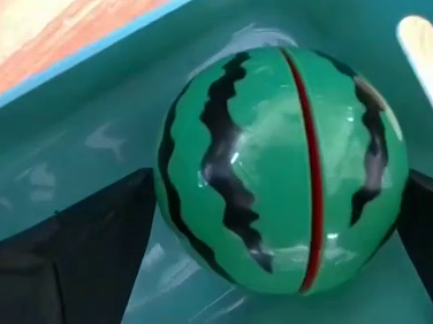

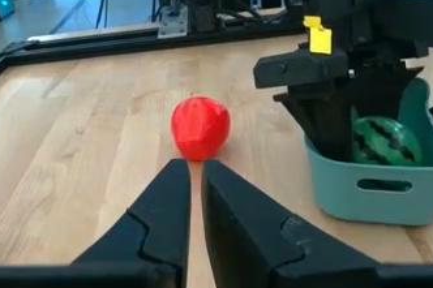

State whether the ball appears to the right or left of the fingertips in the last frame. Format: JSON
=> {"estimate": "right"}
